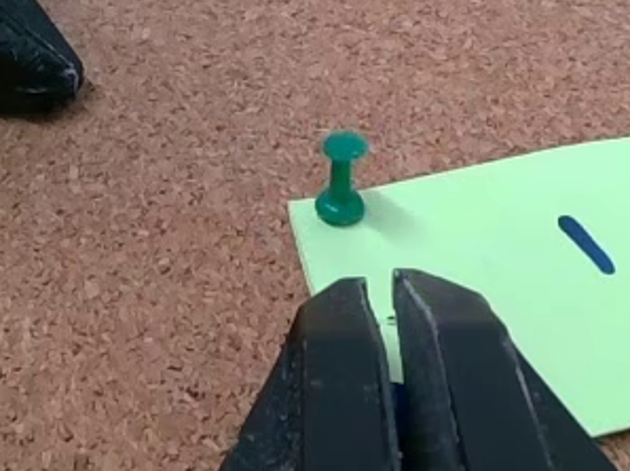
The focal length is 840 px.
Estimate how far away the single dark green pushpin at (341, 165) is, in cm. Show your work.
Real size ≈ 1.5 cm
Edge pixels: (338, 227), (344, 130)
Size in pixels = √((344 − 338)² + (227 − 130)²) = 97 px
Depth = focal length × real size / size in pixels = 840 × 1.5 / 97 = 13.0 cm
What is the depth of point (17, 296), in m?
0.122
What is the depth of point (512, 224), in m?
0.128
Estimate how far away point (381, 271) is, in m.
0.122
